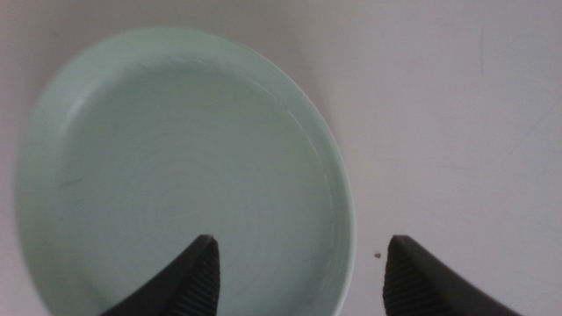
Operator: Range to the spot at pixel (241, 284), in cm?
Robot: 20.7 centimetres
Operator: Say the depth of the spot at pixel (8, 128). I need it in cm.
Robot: 23.7 centimetres
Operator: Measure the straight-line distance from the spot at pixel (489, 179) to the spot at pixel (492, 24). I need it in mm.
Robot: 70 millimetres
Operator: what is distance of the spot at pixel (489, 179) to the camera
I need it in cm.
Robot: 18.2 centimetres
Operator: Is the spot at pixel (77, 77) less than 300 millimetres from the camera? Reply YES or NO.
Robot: YES
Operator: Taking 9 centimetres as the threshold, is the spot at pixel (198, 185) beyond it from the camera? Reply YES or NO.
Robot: YES
